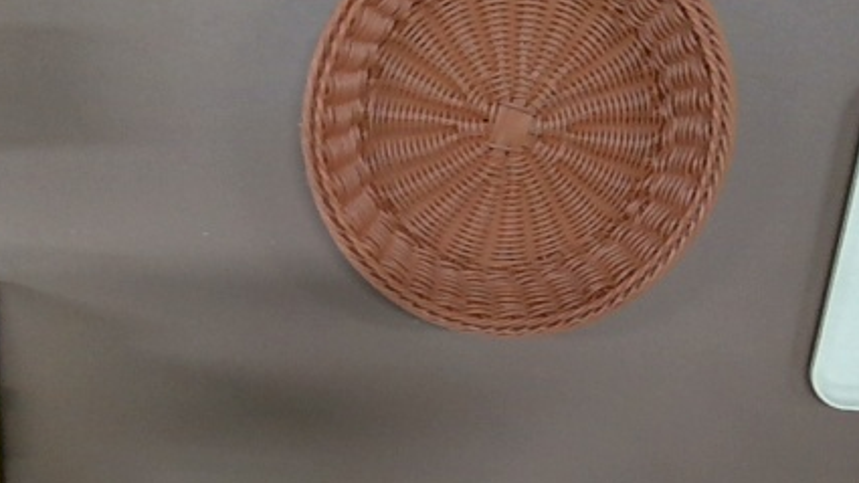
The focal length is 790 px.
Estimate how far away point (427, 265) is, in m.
0.591
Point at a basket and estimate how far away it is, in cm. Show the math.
Pixel: (522, 93)
Edge pixels: (304, 115), (732, 115)
Span in pixels = 732 − 304 = 428 px
Actual span ≈ 28.9 cm
Distance from the camera = focal length × actual span ÷ span in pixels = 790 × 28.9 ÷ 428 = 53.3 cm
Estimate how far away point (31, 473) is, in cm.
66.3
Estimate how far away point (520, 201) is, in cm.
59.2
